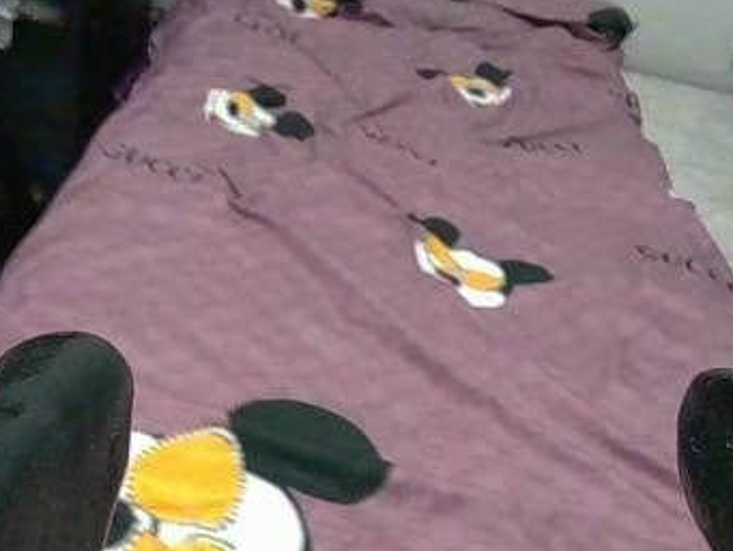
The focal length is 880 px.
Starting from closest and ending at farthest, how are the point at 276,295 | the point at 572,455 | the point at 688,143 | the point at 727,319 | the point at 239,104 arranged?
the point at 572,455
the point at 276,295
the point at 727,319
the point at 239,104
the point at 688,143

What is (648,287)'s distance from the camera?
0.78 m

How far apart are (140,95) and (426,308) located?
0.45 metres

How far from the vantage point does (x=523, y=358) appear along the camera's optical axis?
2.116ft

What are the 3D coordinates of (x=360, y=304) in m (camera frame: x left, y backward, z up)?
(0.006, -0.665, -0.023)

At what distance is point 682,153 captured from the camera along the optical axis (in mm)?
1178

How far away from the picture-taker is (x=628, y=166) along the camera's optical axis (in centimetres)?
100.8

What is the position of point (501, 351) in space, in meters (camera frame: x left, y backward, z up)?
(-0.100, -0.647, -0.057)

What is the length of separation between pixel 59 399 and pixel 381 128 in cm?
90.8

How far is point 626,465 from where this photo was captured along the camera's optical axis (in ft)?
1.83

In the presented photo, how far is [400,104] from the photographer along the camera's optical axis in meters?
1.04

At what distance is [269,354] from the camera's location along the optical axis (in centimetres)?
59.8

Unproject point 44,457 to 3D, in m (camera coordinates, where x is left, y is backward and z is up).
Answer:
(0.027, -0.072, -0.015)

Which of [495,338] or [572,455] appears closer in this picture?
[572,455]

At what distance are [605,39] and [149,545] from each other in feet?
3.71

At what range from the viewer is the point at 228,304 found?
25.11 inches

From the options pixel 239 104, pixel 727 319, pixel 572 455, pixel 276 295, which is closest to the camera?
pixel 572 455

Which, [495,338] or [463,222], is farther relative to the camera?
[463,222]

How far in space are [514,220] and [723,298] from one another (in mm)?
204

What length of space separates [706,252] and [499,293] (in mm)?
273

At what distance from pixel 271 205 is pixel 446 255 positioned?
0.522 feet

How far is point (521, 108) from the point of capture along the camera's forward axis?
109.3 cm

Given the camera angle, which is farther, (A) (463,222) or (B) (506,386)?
(A) (463,222)
